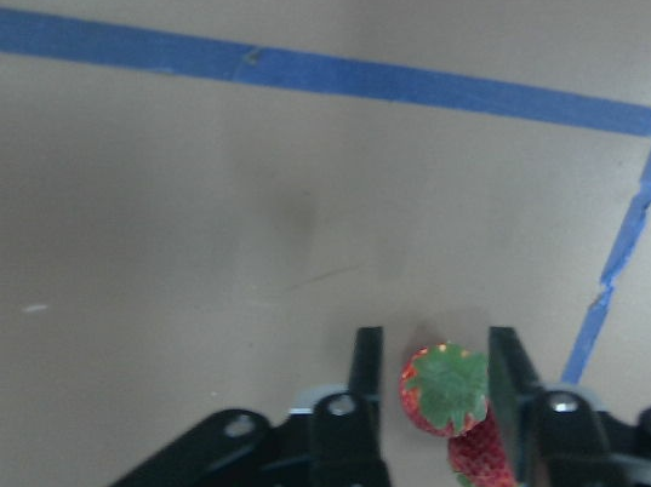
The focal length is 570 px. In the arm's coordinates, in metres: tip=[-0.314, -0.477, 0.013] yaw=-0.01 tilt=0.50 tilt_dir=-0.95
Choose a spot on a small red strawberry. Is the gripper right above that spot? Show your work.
Small red strawberry: pixel (443, 387)
Going straight down, the gripper lands at: (416, 316)
Gap right in the image ≈ 0.005 m
Gap up in the image ≈ -0.023 m
Image right, in the arm's axes = (cos(yaw), sin(yaw)) = (cos(-0.01), sin(-0.01)) = (1.000, -0.010)
Image up, in the arm's axes = (-sin(yaw), cos(yaw)) = (0.010, 1.000)
Move = gap right × image right + gap up × image up = 0.005 × (1.000, -0.010) + (-0.023) × (0.010, 1.000) = (0.005, -0.023) m
Target = tip + move = (-0.314, -0.477) + (0.005, -0.023) = (-0.309, -0.500) m
Distance to move = √(0.005² + (-0.023)²) = 0.024 m
Lined up (within 0.02 m)? 0.024 ≥ 0.02, so no
